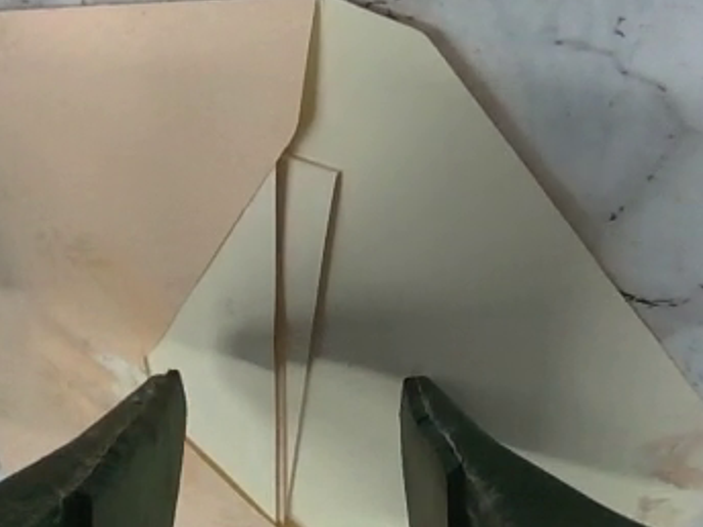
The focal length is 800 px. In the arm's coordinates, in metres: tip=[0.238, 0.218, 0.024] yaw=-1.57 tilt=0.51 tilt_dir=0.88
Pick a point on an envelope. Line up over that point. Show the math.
Envelope: at (258, 195)
Going straight down, the gripper lands at: (311, 366)
Error right in the picture: about -0.008 m
Error up in the picture: about 0.036 m
Picture right, in the arm's axes = (cos(yaw), sin(yaw)) = (cos(-1.57), sin(-1.57)) = (0.001, -1.000)
Picture up, in the arm's axes = (-sin(yaw), cos(yaw)) = (1.000, 0.001)
Move = error right * picture right + error up * picture up = -0.008 * (0.001, -1.000) + 0.036 * (1.000, 0.001) = (0.036, 0.008) m
Target = tip + move = (0.238, 0.218) + (0.036, 0.008) = (0.274, 0.226) m
Distance to move = sqrt(0.036^2 + 0.008^2) = 0.037 m
Already lined up (within 0.02 m)? 0.037 >= 0.02, so no
